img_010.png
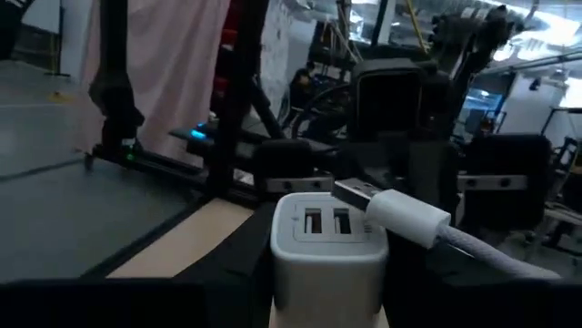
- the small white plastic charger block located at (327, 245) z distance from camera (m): 0.075
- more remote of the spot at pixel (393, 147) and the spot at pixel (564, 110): spot at pixel (564, 110)
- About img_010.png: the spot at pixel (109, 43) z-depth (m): 0.543
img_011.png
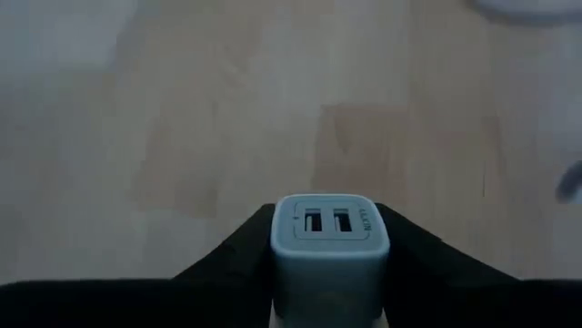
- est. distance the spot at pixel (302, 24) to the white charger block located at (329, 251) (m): 0.140
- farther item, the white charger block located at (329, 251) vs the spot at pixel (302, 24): spot at pixel (302, 24)
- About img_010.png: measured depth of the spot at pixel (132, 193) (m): 2.076
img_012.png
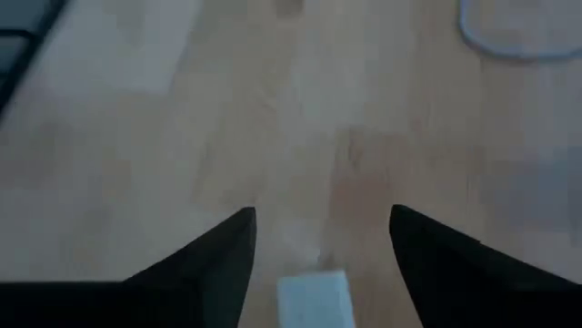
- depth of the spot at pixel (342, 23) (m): 0.215
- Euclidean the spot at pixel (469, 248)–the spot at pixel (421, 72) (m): 0.157
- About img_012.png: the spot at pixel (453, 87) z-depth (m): 0.190
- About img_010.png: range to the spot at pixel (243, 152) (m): 0.858
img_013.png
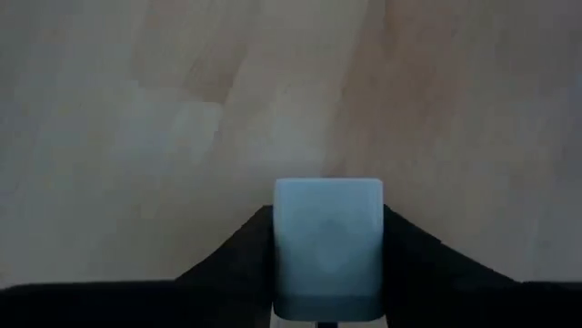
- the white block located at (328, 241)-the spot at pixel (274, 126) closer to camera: white block located at (328, 241)
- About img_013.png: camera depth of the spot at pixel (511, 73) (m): 0.113
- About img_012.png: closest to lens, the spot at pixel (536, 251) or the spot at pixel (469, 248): spot at pixel (469, 248)
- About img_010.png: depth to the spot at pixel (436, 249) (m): 0.068
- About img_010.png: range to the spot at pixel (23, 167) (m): 2.014
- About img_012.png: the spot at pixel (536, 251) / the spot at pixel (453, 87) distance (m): 0.105
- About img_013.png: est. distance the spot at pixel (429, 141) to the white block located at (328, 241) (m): 0.059
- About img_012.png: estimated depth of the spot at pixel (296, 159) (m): 0.181
